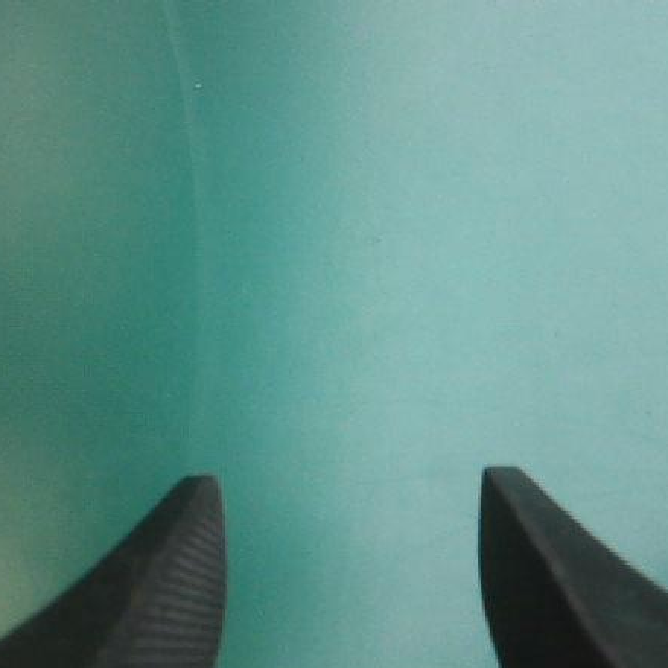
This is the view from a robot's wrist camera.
How far must the end effector move forward until its tips are level with the smooth teal-green cover at (473, 230) (inches)? Digits only.

9.3

Compared with the jaws, is the smooth teal-green cover at (473, 230) on the left or the right?

right

